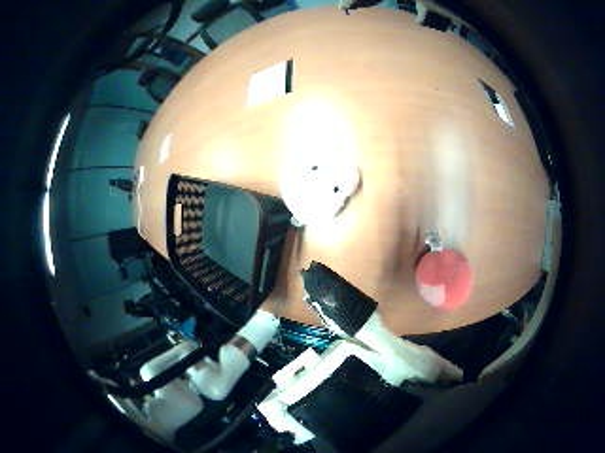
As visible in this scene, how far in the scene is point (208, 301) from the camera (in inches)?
11.55

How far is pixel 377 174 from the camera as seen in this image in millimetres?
248

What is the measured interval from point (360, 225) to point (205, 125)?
64.8 cm

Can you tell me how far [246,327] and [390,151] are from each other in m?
0.611

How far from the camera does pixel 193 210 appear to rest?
1.349ft

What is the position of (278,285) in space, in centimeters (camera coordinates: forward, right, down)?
(36.3, -5.7, 17.4)

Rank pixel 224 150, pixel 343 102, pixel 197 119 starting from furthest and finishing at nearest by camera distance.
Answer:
pixel 197 119 > pixel 224 150 > pixel 343 102

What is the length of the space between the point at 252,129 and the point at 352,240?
38.9 cm

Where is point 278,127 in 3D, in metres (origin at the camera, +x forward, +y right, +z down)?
(0.311, -0.052, -0.239)

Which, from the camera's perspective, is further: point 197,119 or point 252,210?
point 197,119

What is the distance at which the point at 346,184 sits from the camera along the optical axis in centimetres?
21.0

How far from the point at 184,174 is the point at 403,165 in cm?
76.6

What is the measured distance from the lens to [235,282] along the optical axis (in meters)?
0.391

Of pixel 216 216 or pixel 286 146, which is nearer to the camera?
pixel 286 146

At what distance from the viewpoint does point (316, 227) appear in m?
0.307

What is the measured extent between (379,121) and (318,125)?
13.2 cm

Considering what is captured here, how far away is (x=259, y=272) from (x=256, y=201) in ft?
0.403

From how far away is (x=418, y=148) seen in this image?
0.680 feet

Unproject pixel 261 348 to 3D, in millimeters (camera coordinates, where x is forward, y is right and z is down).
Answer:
(337, -118, 393)

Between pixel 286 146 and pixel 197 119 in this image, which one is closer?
pixel 286 146

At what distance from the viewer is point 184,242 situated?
1.329ft

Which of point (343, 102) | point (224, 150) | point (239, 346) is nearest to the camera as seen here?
point (343, 102)

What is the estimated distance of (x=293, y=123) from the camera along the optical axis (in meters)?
0.296
